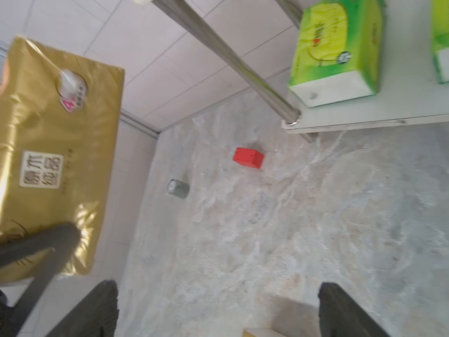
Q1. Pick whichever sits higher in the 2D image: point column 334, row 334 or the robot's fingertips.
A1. the robot's fingertips

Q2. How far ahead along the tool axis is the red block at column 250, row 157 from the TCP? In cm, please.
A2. 38.8 cm

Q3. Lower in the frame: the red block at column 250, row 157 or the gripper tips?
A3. the gripper tips

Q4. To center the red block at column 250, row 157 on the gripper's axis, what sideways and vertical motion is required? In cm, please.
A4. 6.4 cm right / 16.1 cm down

